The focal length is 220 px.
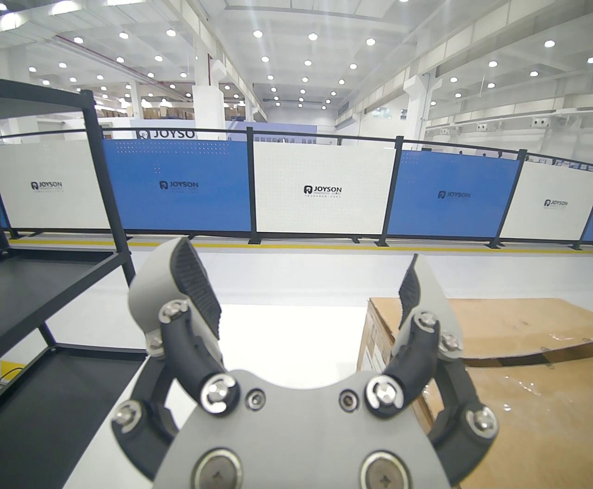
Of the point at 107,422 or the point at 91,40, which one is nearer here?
the point at 107,422

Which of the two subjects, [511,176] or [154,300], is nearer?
[154,300]

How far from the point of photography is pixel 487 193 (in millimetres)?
2327

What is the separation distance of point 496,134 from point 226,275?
19.937 ft

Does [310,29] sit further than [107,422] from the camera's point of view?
Yes

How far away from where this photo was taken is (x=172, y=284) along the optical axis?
0.08 m

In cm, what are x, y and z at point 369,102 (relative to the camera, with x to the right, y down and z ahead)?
(180.3, -385.3, 586.9)

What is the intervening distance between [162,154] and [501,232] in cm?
381.5

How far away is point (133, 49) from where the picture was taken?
416.6 cm

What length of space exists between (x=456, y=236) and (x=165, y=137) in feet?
10.78

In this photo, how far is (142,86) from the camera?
4758 millimetres

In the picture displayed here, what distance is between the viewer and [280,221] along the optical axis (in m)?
2.44

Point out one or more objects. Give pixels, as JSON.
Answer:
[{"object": "black shelf", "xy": [47, 283]}]

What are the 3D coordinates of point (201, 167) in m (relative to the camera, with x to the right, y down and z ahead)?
(-0.990, -0.762, 2.153)

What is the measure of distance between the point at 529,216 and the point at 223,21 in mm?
6209

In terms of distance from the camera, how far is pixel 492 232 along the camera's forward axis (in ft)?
8.26

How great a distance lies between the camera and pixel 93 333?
1.12 m

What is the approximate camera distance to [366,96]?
5.93 meters
